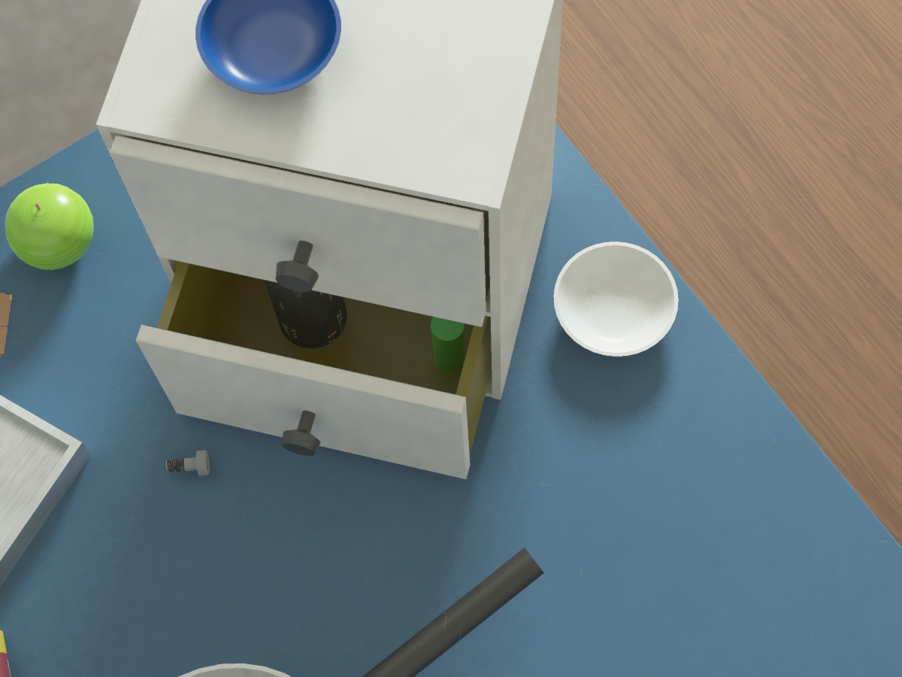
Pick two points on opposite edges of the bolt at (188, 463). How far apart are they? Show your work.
Physical size: about 3.3 cm
Edge pixels: (166, 466), (208, 462)
Size in pixels = sqrt((208 - 166)^2 + (466 - 462)^2) = 42 px
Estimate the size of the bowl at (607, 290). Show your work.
Physical size: about 9.4 cm
Edge pixels: (573, 256), (658, 341)
Size in pixels = sqrt((658 - 573)^2 + (341 - 256)^2) = 120 px
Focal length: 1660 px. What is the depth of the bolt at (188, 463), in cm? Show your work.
Depth = focal length * physical size / size in pixels = 1660 * 3.3 / 42 = 130.4 cm
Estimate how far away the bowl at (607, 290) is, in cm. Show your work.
Depth = focal length * physical size / size in pixels = 1660 * 9.4 / 120 = 130.0 cm
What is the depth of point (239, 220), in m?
1.04
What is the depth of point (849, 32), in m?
2.25
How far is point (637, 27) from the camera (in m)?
2.26
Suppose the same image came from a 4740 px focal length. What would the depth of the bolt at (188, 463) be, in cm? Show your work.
Depth = focal length * physical size / size in pixels = 4740 * 3.3 / 42 = 372.4 cm
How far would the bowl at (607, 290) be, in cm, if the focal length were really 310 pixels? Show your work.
Depth = focal length * physical size / size in pixels = 310 * 9.4 / 120 = 24.3 cm
